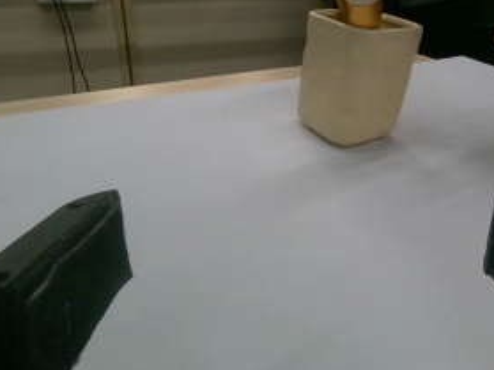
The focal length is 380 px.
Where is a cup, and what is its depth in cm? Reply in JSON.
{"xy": [356, 77], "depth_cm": 32.0}
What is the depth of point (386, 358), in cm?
18.4
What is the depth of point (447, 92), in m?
0.518
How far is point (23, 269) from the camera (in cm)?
6.0
